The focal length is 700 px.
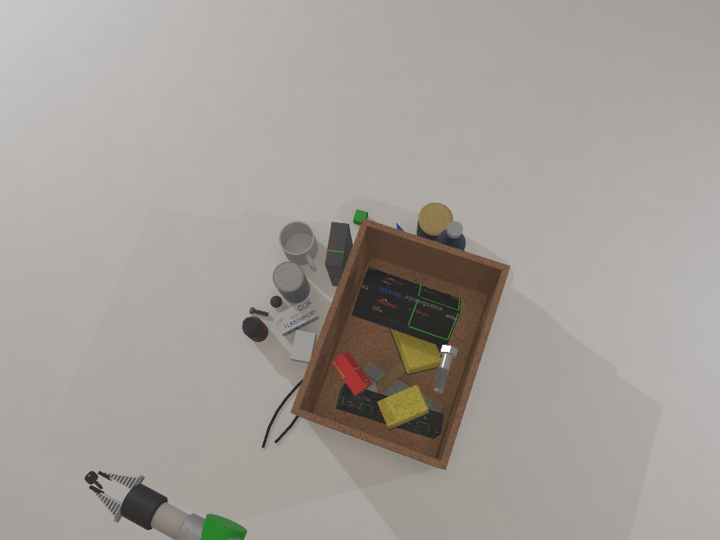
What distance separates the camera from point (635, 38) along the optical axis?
1.700 m

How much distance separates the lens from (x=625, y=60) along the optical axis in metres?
1.686

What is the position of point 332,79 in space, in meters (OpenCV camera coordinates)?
(-0.067, -0.464, 1.709)

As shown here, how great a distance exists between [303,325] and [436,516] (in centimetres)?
48.6

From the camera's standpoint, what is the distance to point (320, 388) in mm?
1498

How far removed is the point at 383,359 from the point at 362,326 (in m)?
0.087

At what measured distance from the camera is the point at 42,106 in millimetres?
1726

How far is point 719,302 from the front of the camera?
152.8 cm

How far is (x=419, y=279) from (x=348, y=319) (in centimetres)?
18.2

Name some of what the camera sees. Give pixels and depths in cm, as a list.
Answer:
- box [407,307]: 135.5 cm
- sponge [403,407]: 135.9 cm
- can [291,282]: 145.7 cm

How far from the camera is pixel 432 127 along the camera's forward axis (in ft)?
5.461

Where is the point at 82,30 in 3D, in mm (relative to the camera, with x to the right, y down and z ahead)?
(-703, -608, 1777)

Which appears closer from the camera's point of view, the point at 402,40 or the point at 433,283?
the point at 433,283

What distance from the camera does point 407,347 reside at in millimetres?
1391

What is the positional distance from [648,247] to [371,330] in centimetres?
64.6

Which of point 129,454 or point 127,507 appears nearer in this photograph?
point 127,507

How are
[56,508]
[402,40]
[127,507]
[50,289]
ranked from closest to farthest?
[127,507], [56,508], [50,289], [402,40]

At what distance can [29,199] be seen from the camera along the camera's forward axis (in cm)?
166.5
